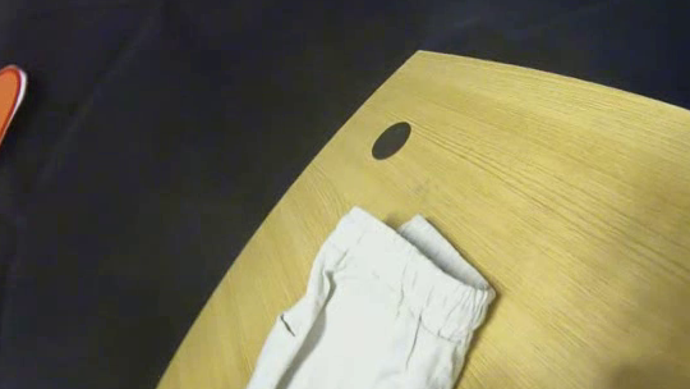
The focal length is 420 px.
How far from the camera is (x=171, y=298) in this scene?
2.003 feet

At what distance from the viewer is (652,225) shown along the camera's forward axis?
200mm

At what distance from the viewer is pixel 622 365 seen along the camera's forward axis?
16.5 centimetres

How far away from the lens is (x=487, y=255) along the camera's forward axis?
0.284 metres

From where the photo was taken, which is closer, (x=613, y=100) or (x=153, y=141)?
(x=613, y=100)

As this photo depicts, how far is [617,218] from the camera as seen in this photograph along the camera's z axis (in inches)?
8.76

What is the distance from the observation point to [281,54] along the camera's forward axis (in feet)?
1.657

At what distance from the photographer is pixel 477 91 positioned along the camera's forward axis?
0.429 metres

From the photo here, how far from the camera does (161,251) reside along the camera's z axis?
0.566m

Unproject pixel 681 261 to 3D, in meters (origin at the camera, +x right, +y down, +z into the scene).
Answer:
(0.190, 0.041, 0.173)

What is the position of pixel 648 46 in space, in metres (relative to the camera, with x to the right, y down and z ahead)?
(0.408, -0.261, 0.434)

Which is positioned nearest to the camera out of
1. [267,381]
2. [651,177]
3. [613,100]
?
[651,177]

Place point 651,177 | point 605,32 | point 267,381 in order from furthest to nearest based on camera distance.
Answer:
point 605,32 → point 267,381 → point 651,177

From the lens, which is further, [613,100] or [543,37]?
[543,37]

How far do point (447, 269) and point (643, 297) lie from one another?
14.3cm

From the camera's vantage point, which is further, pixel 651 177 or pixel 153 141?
pixel 153 141

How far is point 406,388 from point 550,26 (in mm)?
573

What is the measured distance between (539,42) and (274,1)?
0.391 metres

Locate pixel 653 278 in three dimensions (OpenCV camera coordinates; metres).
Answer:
(0.175, 0.053, 0.181)

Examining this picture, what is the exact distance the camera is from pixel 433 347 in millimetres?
240

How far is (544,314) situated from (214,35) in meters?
0.479

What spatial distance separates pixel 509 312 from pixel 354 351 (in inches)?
4.91

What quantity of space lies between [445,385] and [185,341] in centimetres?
53.2
